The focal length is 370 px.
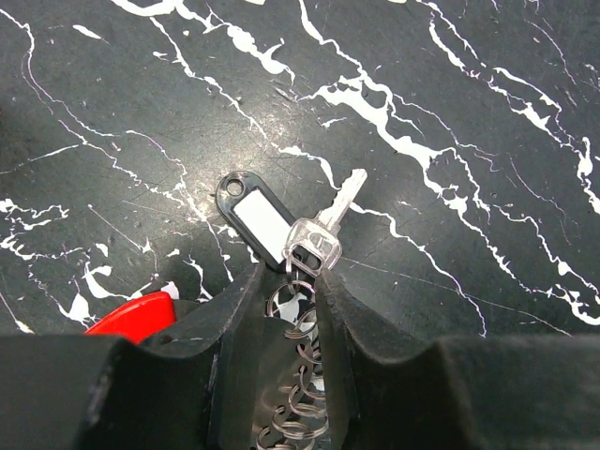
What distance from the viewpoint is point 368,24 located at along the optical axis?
169mm

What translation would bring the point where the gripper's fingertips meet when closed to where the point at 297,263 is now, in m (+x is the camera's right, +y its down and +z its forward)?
(0.004, -0.004, 0.003)

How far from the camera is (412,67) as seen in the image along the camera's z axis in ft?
0.567

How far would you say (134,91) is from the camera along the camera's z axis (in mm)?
146

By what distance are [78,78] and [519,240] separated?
212mm

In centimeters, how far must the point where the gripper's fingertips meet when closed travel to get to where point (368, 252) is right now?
4.0

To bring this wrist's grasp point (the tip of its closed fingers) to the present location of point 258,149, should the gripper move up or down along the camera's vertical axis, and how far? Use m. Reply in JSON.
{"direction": "up", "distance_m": 0.052}

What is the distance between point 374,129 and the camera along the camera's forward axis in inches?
6.60

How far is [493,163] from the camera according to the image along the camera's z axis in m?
0.181

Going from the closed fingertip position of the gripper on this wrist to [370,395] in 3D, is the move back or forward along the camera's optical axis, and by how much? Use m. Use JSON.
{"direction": "back", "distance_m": 0.097}

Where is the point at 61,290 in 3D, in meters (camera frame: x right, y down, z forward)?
(-0.088, 0.024, 0.138)

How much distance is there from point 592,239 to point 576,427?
0.698ft

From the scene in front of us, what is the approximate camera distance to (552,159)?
7.42 inches

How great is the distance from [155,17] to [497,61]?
163 millimetres

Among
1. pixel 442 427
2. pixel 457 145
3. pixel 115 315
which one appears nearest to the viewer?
pixel 442 427

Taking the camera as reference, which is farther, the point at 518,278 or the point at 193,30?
the point at 518,278

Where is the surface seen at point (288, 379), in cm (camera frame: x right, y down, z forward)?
(-0.2, 6.3, 15.3)

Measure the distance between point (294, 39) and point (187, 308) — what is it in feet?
0.406

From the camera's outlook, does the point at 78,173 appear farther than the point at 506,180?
No

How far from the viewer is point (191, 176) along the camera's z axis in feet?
0.491

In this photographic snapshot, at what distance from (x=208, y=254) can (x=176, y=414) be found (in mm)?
102

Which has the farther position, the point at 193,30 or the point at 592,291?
the point at 592,291

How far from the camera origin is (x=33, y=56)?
0.138 m

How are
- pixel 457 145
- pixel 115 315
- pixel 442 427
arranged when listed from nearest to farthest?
pixel 442 427 → pixel 115 315 → pixel 457 145

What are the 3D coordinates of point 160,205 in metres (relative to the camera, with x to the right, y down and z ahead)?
(-0.053, -0.009, 0.147)

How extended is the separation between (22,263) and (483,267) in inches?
7.79

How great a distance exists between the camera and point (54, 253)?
13.8 centimetres
